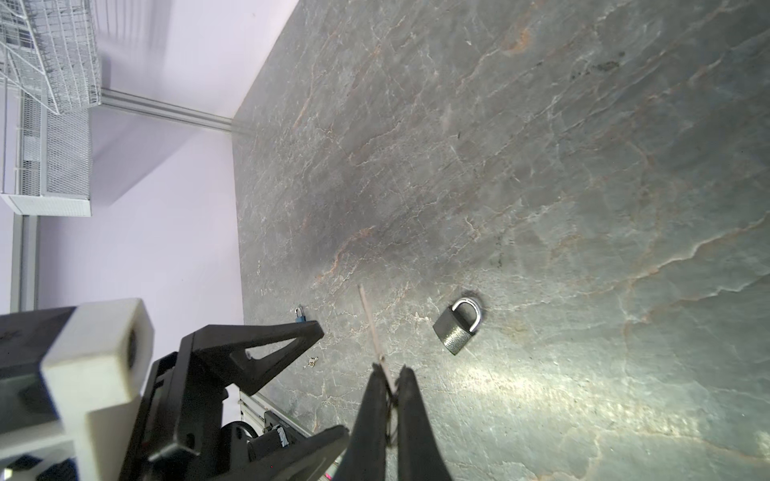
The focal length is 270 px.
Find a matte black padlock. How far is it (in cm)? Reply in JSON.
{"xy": [455, 331], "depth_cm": 24.2}
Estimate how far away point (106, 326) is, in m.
0.106
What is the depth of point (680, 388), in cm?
15.2
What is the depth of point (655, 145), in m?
0.157
